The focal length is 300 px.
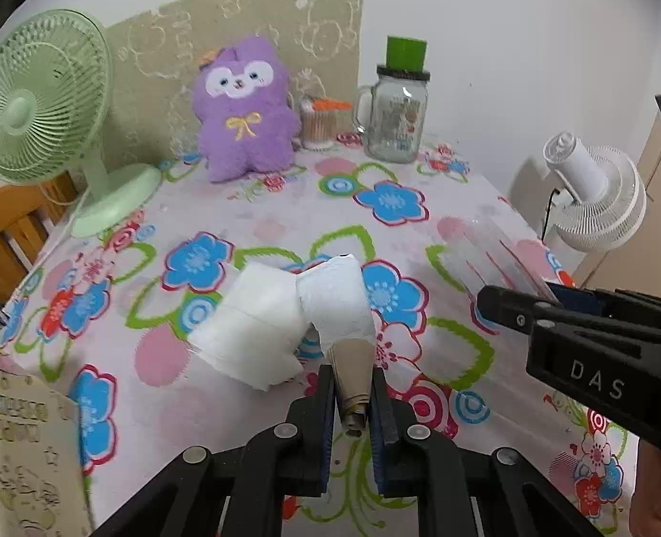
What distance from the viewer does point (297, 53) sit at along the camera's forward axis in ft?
1.225

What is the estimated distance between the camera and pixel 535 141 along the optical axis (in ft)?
1.811

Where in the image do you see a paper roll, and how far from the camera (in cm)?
(339, 306), 13.5 cm

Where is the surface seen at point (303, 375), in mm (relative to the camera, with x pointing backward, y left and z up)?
(-185, 18, -70)

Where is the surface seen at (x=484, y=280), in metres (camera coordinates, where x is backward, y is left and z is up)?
(-0.150, -0.086, -0.005)

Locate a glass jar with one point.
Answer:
(397, 122)

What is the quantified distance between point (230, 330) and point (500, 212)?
0.335m

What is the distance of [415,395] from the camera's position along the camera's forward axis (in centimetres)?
17.3

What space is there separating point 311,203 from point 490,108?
1.545ft

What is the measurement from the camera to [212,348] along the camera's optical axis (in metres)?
0.176

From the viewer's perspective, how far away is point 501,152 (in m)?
0.569

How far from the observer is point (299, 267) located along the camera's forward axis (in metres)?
0.254

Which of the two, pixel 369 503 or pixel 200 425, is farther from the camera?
pixel 200 425

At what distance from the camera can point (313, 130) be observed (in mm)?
403

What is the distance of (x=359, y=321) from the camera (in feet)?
0.418

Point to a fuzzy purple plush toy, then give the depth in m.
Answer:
(244, 112), 0.321 m

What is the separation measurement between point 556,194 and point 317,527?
0.694 metres

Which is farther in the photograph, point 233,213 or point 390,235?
point 233,213

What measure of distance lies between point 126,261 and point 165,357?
144 millimetres

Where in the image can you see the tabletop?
[445, 261]

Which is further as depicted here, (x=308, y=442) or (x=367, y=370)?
(x=367, y=370)
